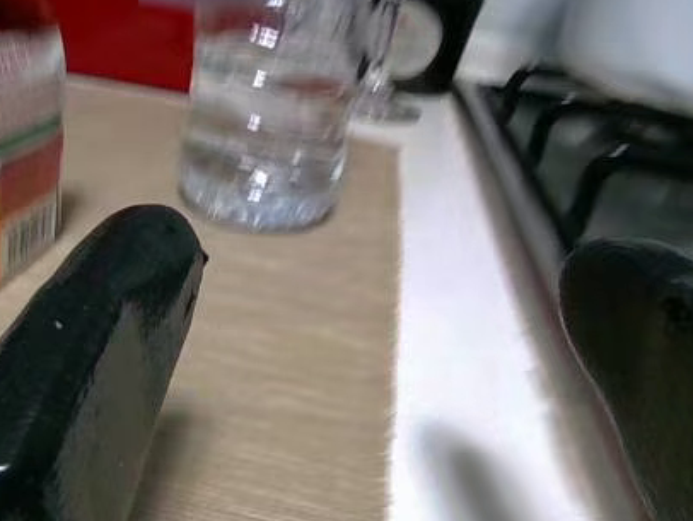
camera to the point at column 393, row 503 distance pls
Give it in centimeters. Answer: roughly 15.3 centimeters
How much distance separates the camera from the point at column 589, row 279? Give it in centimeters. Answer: roughly 9.6 centimeters
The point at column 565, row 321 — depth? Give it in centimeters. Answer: roughly 10.6 centimeters
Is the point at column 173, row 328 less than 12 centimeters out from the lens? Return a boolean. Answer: true
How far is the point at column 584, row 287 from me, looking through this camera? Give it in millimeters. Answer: roughly 98 millimeters
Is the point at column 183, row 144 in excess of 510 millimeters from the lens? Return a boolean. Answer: false
